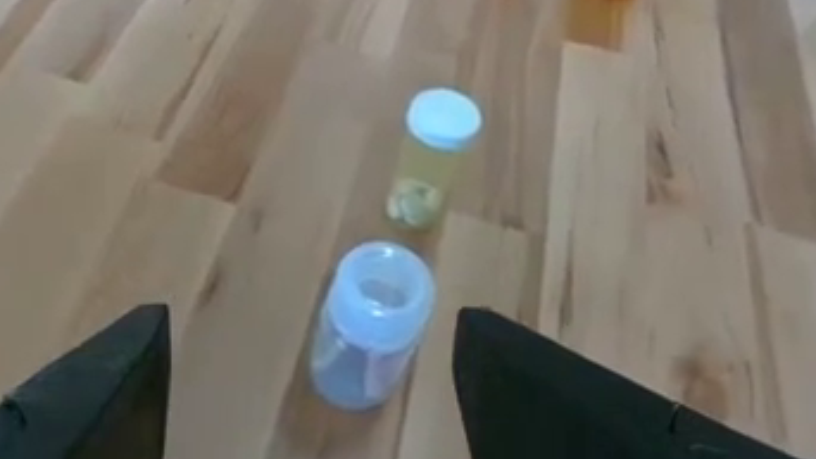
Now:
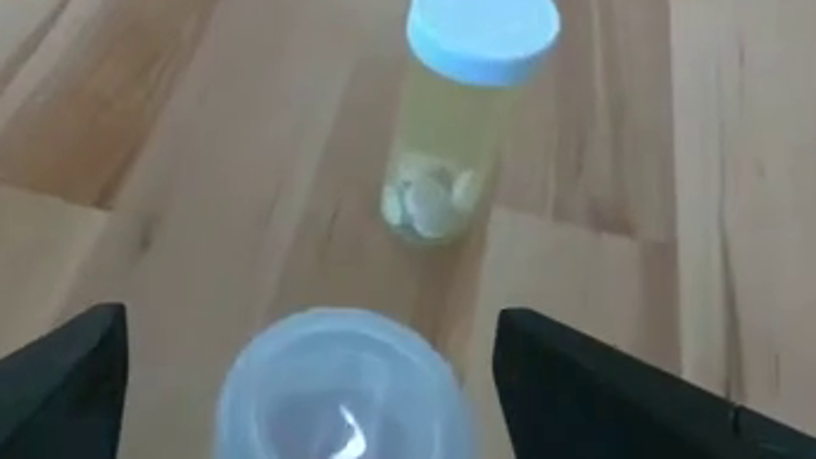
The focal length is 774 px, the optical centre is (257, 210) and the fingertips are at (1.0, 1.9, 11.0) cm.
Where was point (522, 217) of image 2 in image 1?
[463, 217]
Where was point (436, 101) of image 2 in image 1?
[419, 154]
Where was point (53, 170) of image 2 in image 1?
[201, 179]
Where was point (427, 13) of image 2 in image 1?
[416, 112]
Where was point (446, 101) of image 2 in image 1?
[424, 154]
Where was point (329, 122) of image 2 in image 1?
[356, 158]
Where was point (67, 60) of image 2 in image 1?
[201, 113]
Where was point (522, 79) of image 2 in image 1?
[465, 147]
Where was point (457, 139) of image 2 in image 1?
[430, 173]
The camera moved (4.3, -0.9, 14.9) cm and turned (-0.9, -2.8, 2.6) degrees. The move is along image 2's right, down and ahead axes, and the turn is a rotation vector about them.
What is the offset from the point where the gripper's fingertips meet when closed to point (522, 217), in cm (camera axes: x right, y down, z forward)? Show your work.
In image 1: (463, 217)
Lens distortion: small, but there's too little parallax to triangulate reliably
Estimated depth: about 18.8 cm
Right of the camera = (x - centre x) * depth / focal length = (522 - 257) * 18.8 / 774 = 6.4 cm
Down from the camera = (y - centre y) * depth / focal length = (217 - 210) * 18.8 / 774 = 0.2 cm
Offset = (right, down, depth) - fingertips = (6.4, 0.2, 18.8) - (1.0, 1.9, 11.0) = (5.4, -1.7, 7.8) cm
Between the fingers? no
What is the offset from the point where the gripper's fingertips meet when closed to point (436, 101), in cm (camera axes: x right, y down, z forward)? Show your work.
In image 1: (419, 154)
Lens distortion: small, but there's too little parallax to triangulate reliably
Estimated depth: about 14.7 cm
Right of the camera = (x - centre x) * depth / focal length = (436 - 257) * 14.7 / 774 = 3.4 cm
Down from the camera = (y - centre y) * depth / focal length = (101 - 210) * 14.7 / 774 = -2.1 cm
Offset = (right, down, depth) - fingertips = (3.4, -2.1, 14.7) - (1.0, 1.9, 11.0) = (2.4, -4.0, 3.7) cm
Between the fingers? no
